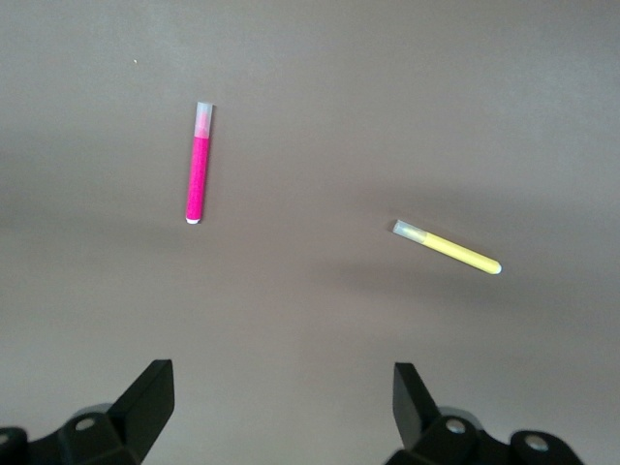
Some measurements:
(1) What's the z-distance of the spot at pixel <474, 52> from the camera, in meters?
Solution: 0.371
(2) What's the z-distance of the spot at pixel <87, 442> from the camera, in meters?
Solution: 0.099
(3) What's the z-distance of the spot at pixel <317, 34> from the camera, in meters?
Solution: 0.371
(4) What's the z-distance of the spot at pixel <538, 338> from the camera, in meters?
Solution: 0.462
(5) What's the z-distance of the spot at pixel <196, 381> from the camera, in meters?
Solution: 0.501
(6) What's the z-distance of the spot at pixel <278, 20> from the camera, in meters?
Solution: 0.369
